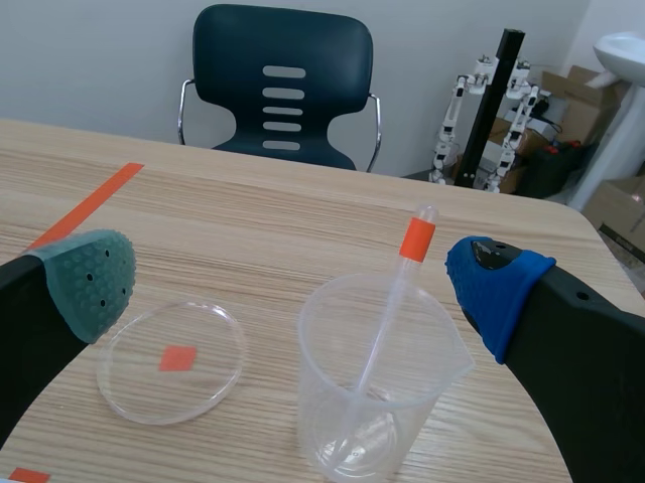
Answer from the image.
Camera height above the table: 240 mm
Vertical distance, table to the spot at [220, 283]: 0 mm
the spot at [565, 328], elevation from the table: 185 mm
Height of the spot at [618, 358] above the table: 190 mm
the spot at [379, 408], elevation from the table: 93 mm
